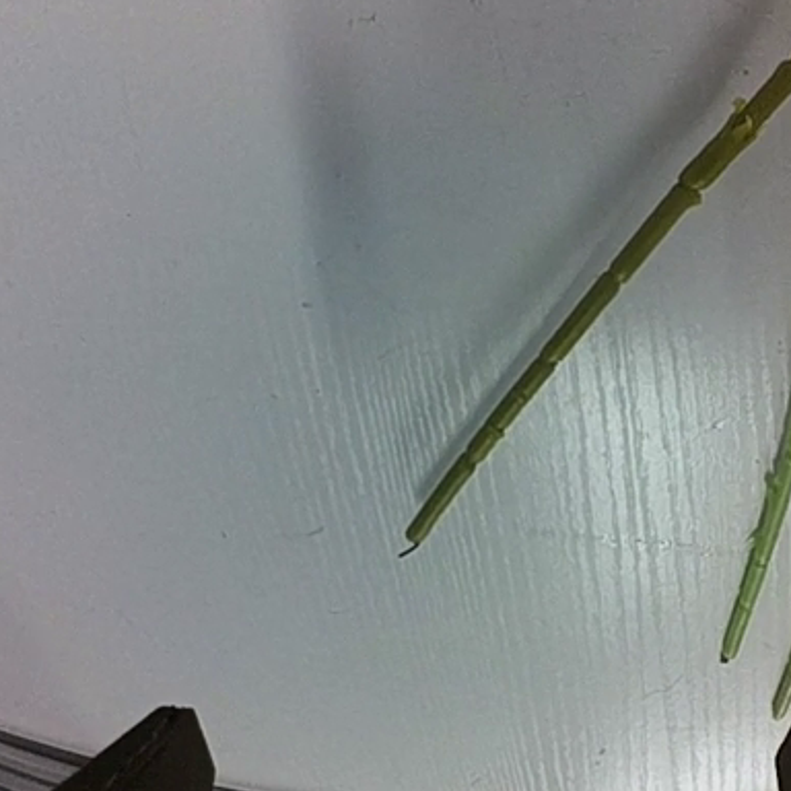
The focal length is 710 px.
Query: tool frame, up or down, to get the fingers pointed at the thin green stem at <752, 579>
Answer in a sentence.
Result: Move down.
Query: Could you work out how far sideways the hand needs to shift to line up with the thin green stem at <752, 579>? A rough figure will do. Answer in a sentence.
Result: My estimate is 7 cm right.
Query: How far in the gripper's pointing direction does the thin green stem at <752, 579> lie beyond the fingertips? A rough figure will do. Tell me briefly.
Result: Approx. 9 cm.
